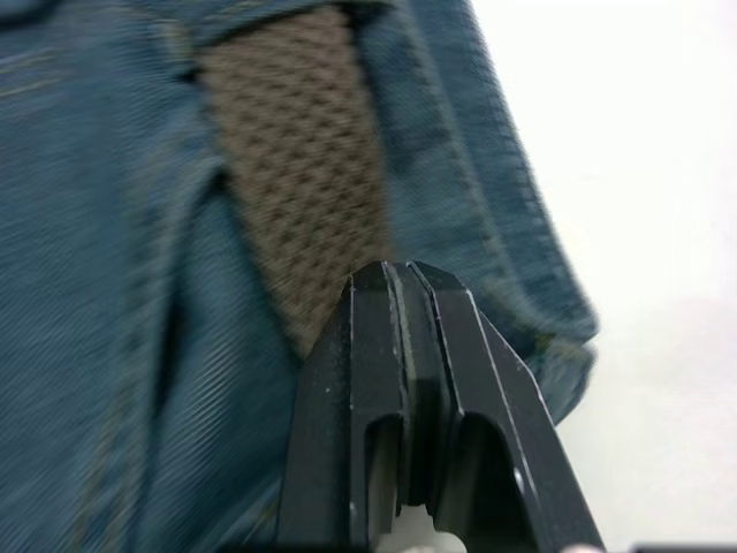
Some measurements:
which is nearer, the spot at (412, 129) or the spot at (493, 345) the spot at (493, 345)
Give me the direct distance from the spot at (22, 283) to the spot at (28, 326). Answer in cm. about 1 cm
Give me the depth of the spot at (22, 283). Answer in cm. about 9 cm
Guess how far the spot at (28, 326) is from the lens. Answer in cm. about 9 cm
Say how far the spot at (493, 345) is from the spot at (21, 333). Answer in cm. about 9 cm
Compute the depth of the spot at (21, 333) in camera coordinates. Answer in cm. about 9 cm
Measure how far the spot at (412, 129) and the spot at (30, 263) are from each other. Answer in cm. about 9 cm
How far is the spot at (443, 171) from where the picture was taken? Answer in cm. about 11 cm
